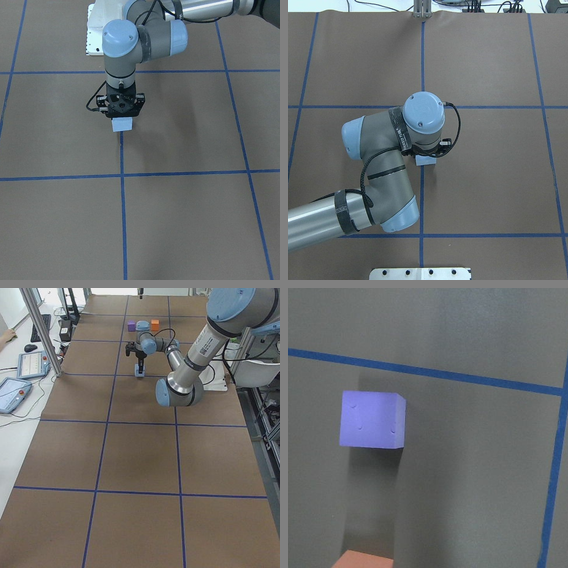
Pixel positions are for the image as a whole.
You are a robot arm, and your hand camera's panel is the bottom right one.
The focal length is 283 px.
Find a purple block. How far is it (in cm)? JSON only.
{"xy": [372, 421], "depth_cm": 30.5}
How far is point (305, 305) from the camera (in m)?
0.38
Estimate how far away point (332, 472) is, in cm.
36.5
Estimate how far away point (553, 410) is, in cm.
35.0
